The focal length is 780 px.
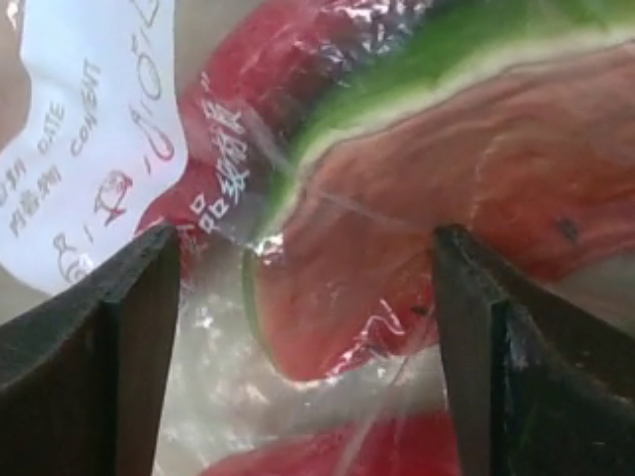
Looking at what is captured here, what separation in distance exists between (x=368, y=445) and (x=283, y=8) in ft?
0.29

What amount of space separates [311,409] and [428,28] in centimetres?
8.5

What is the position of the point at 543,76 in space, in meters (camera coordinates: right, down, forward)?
(0.037, -0.026, 0.124)

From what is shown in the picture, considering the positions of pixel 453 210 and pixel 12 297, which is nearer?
pixel 453 210

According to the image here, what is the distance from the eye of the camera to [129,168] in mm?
159

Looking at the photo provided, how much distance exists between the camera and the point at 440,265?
14.0 centimetres

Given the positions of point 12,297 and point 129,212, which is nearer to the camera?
point 129,212

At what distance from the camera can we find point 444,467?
0.511 ft

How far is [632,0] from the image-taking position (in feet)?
0.39

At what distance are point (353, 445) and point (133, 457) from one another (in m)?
0.06

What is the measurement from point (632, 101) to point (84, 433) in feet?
0.31

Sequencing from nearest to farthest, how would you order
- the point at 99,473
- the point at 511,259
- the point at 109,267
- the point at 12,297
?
the point at 99,473, the point at 109,267, the point at 511,259, the point at 12,297

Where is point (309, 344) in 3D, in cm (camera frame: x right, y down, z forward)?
(-0.2, 2.1, 16.1)

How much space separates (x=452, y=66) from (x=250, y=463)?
3.95 inches

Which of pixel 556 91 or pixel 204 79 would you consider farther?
pixel 204 79

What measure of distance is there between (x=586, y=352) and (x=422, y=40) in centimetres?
6.5

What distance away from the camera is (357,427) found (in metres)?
0.17

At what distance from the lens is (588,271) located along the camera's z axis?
0.454 ft

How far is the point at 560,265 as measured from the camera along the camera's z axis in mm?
139

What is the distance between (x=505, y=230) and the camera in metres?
0.14

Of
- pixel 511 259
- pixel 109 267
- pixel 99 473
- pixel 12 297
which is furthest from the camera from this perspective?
pixel 12 297

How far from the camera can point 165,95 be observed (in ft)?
0.51

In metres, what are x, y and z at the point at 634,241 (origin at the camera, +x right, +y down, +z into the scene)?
(0.054, 0.001, 0.134)
